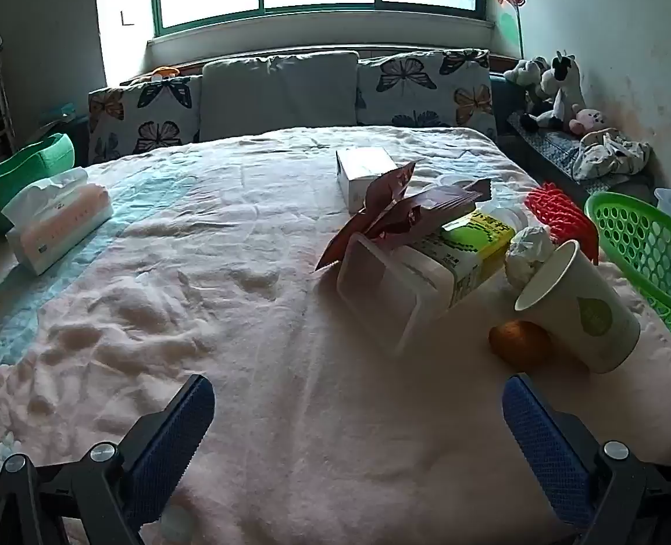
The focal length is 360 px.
The crumpled tissue at (528,254) or the tissue box at (57,225): which one is nearer the camera? -> crumpled tissue
depth check: the orange peel at (520,344) vs the green perforated basket at (659,260), which is farther -> green perforated basket
Is it the surface at (309,70) or the pink blanket at (252,347) that's closer to the camera? -> pink blanket at (252,347)
Could you estimate how far the tipped paper cup at (581,312) is from the camera, in m? Roughly is fine. Just the number. -> 0.19
what depth is the white box at (363,172) at
[m] Roughly is fine. Just the number. -> 0.39
In this picture, how far from the camera is the yellow-green carton at (473,245), in m? Roughly is fine. Just the number. -> 0.27
What's the distance from my viewpoint to the surface at (146,129), in m? Roughly is fine. Just the number. -> 1.14
